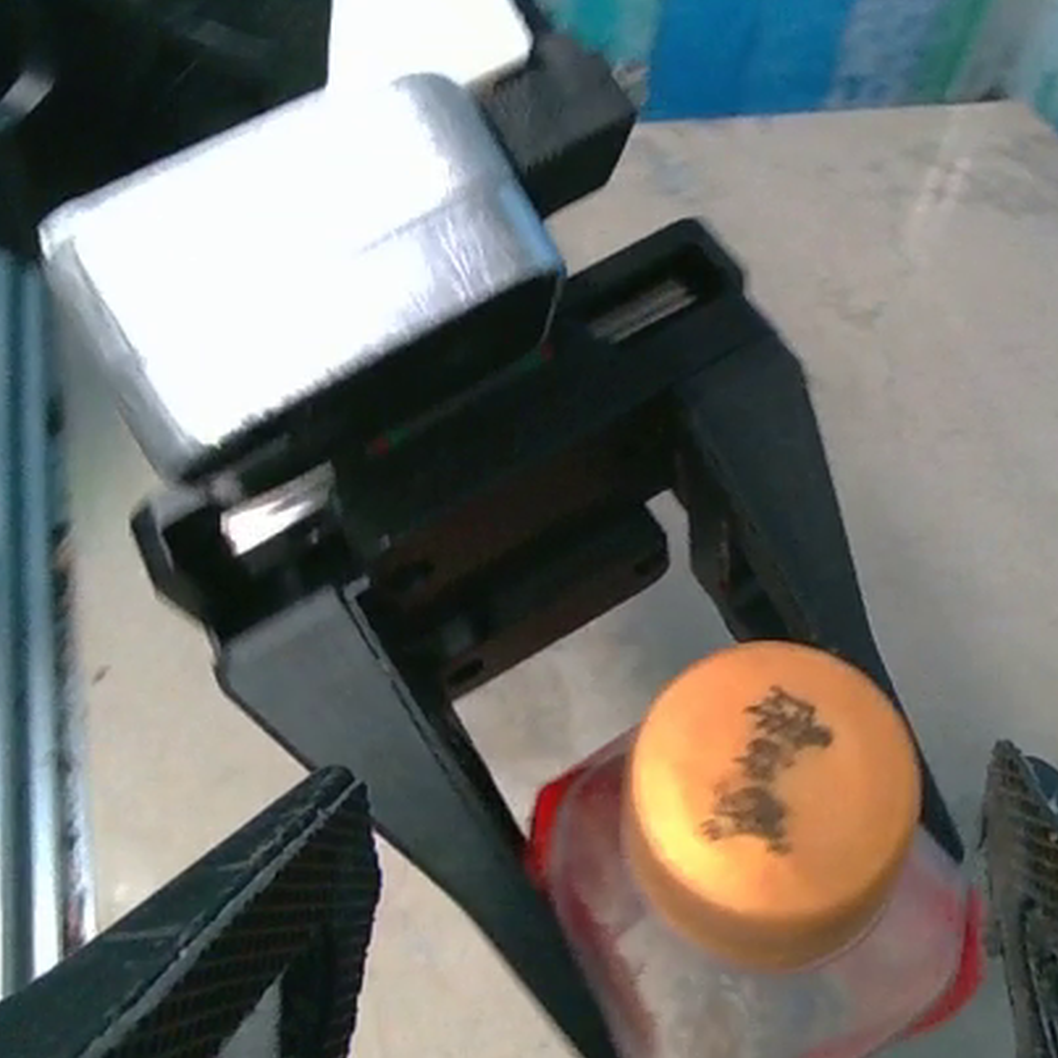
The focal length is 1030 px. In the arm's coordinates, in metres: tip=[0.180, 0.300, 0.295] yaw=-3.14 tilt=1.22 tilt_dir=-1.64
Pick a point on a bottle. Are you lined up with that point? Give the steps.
Bottle: pixel (762, 914)
Where the gripper would land if lowered vertically: (664, 843)
Gap right in the image ≈ 0.009 m
Gap up in the image ≈ -0.006 m
Image right, in the arm's axes = (cos(yaw), sin(yaw)) = (cos(-3.14), sin(-3.14)) = (-1.000, -0.002)
Image up, in the arm's axes = (-sin(yaw), cos(yaw)) = (0.002, -1.000)
Move = gap right × image right + gap up × image up = 0.009 × (-1.000, -0.002) + (-0.006) × (0.002, -1.000) = (-0.009, 0.006) m
Goal = tip + move = (0.180, 0.300) + (-0.009, 0.006) = (0.171, 0.306) m
Length of the move = √((-0.009)² + 0.006²) = 0.011 m
Lined up (within 0.02 m)? 0.011 < 0.02, so yes
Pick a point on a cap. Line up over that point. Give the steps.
Cap: pixel (775, 760)
Where the gripper would land if lowered vertically: (664, 843)
Gap right in the image ≈ 0.010 m
Gap up in the image ≈ 0.008 m
Image right, in the arm's axes = (cos(yaw), sin(yaw)) = (cos(-3.14), sin(-3.14)) = (-1.000, -0.002)
Image up, in the arm's axes = (-sin(yaw), cos(yaw)) = (0.002, -1.000)
Move = gap right × image right + gap up × image up = 0.010 × (-1.000, -0.002) + 0.008 × (0.002, -1.000) = (-0.010, -0.008) m
Goal = tip + move = (0.180, 0.300) + (-0.010, -0.008) = (0.170, 0.292) m
Length of the move = √((-0.010)² + (-0.008)²) = 0.013 m
Already lined up (within 0.02 m)? 0.013 < 0.02, so yes
